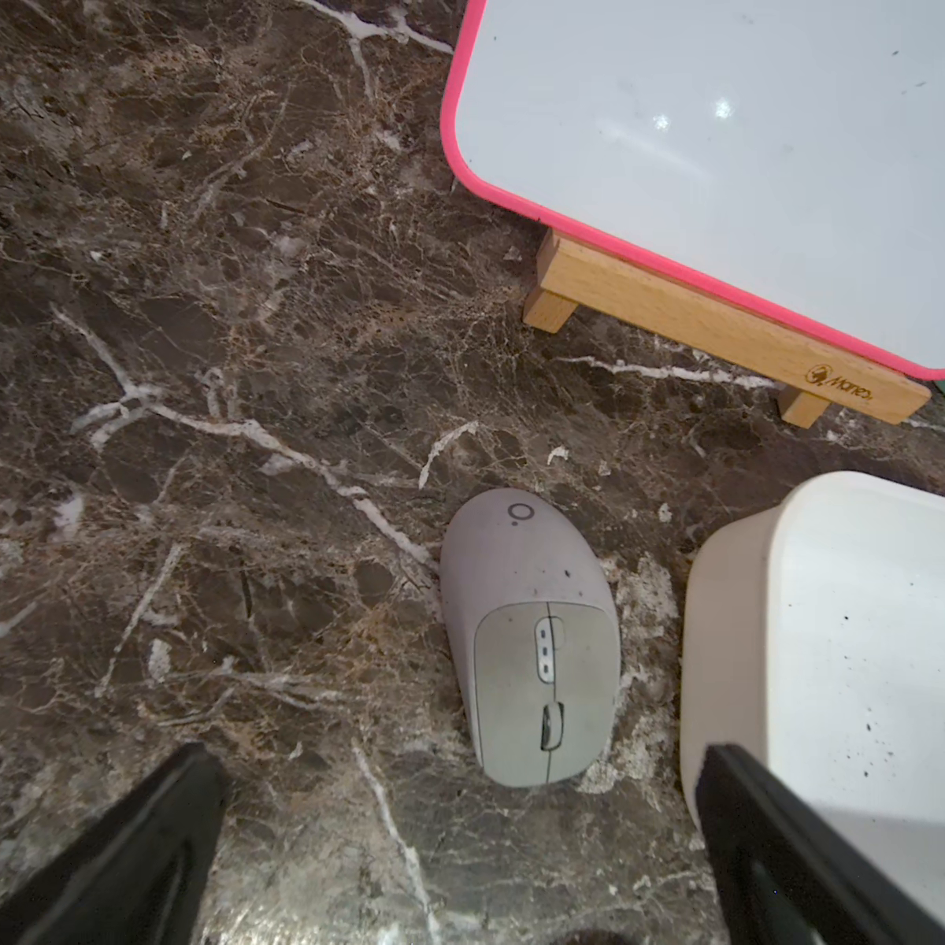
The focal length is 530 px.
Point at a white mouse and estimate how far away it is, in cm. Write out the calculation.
Location: (533, 628)
Opposite edges: (452, 651), (615, 616)
Size in pixels = √((615 − 452)² + (651 − 616)²) = 167 px
True size ≈ 6.3 cm
Distance from the camera = focal length × true size ÷ size in pixels = 530 × 6.3 ÷ 167 = 20.0 cm
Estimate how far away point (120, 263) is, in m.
0.22
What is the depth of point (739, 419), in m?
0.29
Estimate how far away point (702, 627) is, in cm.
22.5
